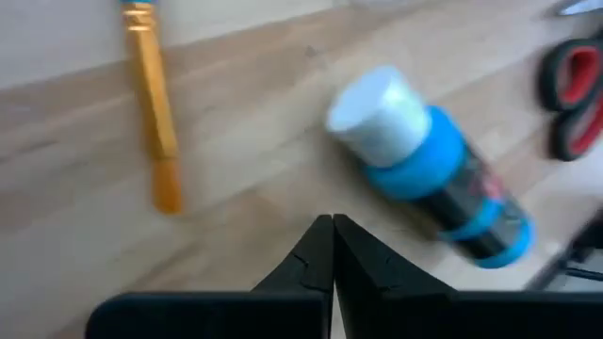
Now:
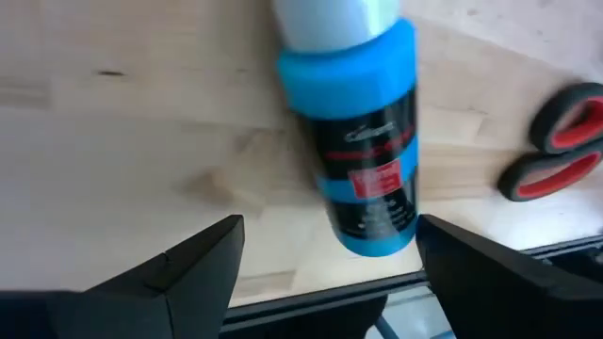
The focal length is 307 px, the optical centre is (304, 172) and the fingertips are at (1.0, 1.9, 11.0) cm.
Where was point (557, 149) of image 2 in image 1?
[574, 102]
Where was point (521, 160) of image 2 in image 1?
[555, 124]
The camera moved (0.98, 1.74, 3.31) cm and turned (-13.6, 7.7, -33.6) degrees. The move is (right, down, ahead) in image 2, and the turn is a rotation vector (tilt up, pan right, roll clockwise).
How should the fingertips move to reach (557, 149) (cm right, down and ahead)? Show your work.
In image 1: (574, 102)
Lens distortion: small, but the parallax is too slight for a reliable depth
Depth by eye ≈ 16.3 cm
Right of the camera ≈ 13.7 cm
Down from the camera ≈ -1.2 cm
Offset = (right, down, depth) - fingertips = (13.7, -1.2, 16.3) - (1.0, 1.9, 11.0) = (12.7, -3.1, 5.3) cm
If I closed now, would that point be between the fingertips? no
